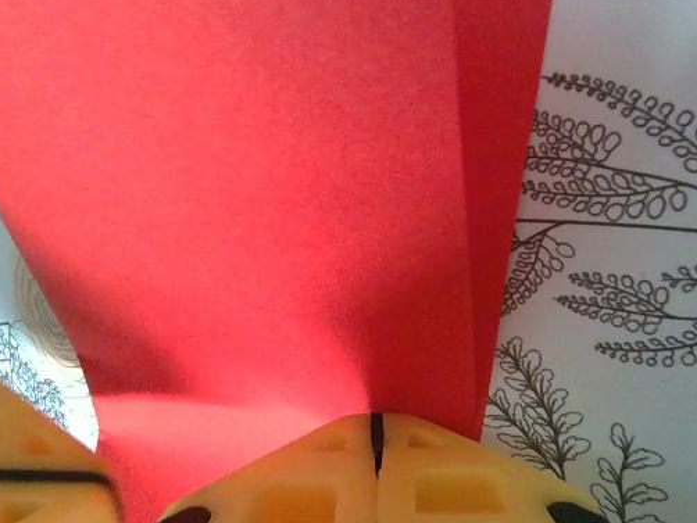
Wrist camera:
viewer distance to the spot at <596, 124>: 63 millimeters
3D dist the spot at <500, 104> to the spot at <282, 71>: 32 millimeters
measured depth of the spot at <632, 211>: 63 millimeters
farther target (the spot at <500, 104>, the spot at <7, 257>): The spot at <7, 257>
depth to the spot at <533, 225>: 70 millimeters
